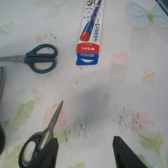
Along the gripper's pointing direction, the dark blue scissors seen at (37, 58) lies ahead of the fingertips by 6 in.
The distance separating the small black-handled scissors seen at (47, 129) from the fingertips is 4 in.
To point right at the dark blue scissors seen at (37, 58), I need to shift 4 in left and 2 in up.
